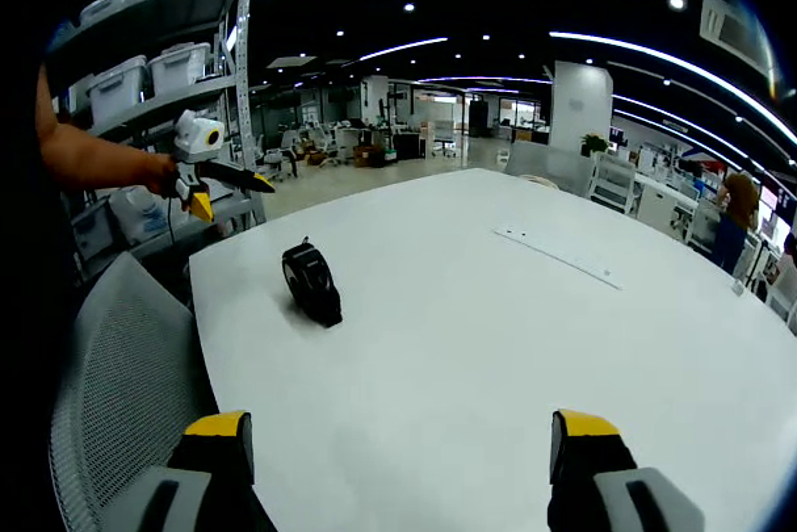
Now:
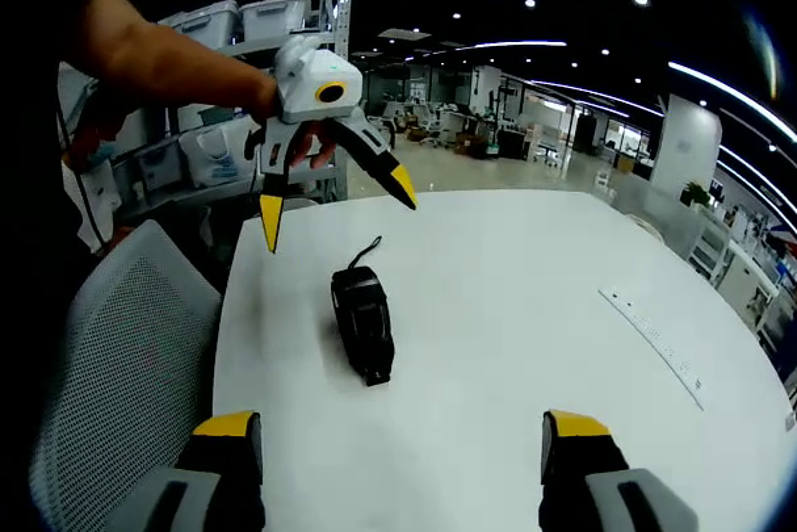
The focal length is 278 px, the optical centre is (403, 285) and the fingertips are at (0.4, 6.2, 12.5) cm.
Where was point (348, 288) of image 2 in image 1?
[296, 256]
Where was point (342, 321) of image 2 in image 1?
[296, 283]
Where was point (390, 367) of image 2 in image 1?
[340, 308]
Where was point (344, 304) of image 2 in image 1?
[296, 266]
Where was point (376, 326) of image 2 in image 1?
[322, 276]
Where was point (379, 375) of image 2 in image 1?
[334, 317]
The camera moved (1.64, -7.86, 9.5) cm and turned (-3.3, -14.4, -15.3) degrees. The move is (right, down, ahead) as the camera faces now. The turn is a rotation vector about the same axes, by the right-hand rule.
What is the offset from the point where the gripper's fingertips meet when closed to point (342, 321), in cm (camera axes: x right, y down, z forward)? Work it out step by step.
Same point in image 1: (296, 283)
Lens distortion: small
With the camera's turn undone = (296, 283) rotated by (3.3, 14.4, 15.3) degrees = (376, 250)
Shift in y = 250 - 321 = -71 px
Pixels from centre = 250 - 285 = -35 px
Depth = (focal length * move down - pixels from centre * move ahead) / shift = (278 * (-7.86) - (-35) * 9.5) / (-71) = (-2185.08 - (-332.5)) / (-71) = -1852.58 / (-71) = 26.1 cm
Right of the camera ≈ -5.9 cm
Down from the camera ≈ 3.4 cm
Offset = (right, down, depth) - fingertips = (-5.9, 3.4, 26.1) - (0.4, 6.2, 12.5) = (-6.3, -2.8, 13.6) cm
Between the fingers? no
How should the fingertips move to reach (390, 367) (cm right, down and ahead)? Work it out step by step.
Same point in image 1: (340, 308)
Lens distortion: small
With the camera's turn undone = (340, 308) rotated by (3.3, 14.4, 15.3) degrees = (409, 284)
Shift in y = 284 - 367 = -83 px
Pixels from centre = 284 - 285 = -1 px
Depth = (focal length * move down - pixels from centre * move ahead) / shift = (278 * (-7.86) - (-1) * 9.5) / (-83) = (-2185.08 - (-9.5)) / (-83) = -2175.58 / (-83) = 26.2 cm
Right of the camera ≈ -1.2 cm
Down from the camera ≈ 8.0 cm
Offset = (right, down, depth) - fingertips = (-1.2, 8.0, 26.2) - (0.4, 6.2, 12.5) = (-1.6, 1.8, 13.7) cm
Between the fingers? no
